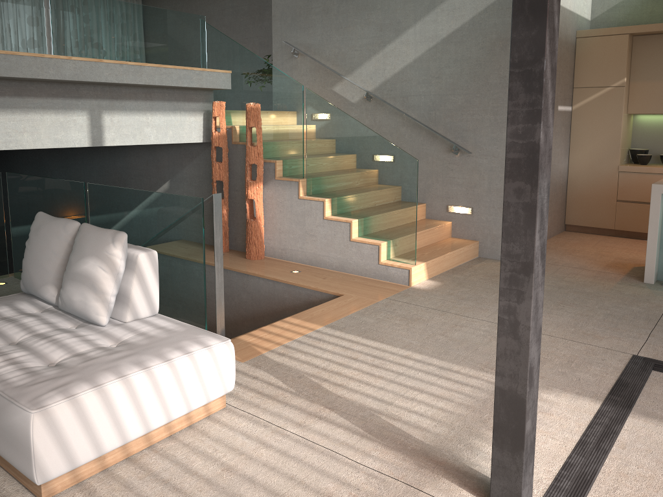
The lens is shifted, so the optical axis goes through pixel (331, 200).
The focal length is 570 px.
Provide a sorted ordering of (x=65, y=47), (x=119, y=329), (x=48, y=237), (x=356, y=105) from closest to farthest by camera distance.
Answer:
(x=119, y=329) → (x=48, y=237) → (x=65, y=47) → (x=356, y=105)

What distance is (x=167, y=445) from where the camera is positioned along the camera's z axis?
2581mm

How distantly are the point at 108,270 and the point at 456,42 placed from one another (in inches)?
174

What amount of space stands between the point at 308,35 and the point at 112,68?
2.88 m

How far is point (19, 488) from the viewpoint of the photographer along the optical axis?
2275 mm

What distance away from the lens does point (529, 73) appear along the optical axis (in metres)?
1.92

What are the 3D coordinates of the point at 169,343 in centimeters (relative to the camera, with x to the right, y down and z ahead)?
(-77, 69, 273)

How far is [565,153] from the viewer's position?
729 cm

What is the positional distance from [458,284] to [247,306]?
2.02 metres

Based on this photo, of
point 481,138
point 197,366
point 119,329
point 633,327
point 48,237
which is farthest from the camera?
point 481,138

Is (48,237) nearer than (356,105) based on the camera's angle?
Yes

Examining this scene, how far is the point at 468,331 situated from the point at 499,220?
224cm

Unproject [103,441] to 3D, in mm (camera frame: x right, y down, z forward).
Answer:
(-920, 973, 2314)

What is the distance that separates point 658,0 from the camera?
7138 millimetres

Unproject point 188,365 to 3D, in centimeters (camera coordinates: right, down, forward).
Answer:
(-66, 76, 263)

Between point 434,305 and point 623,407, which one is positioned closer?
point 623,407

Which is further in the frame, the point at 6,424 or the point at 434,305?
the point at 434,305

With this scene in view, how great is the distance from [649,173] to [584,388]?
465cm

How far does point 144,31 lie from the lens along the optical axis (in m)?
5.51

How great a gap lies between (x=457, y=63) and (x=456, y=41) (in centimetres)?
24

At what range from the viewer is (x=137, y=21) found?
545cm

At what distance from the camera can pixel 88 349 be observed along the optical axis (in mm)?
2678

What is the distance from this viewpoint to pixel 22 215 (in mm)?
5050
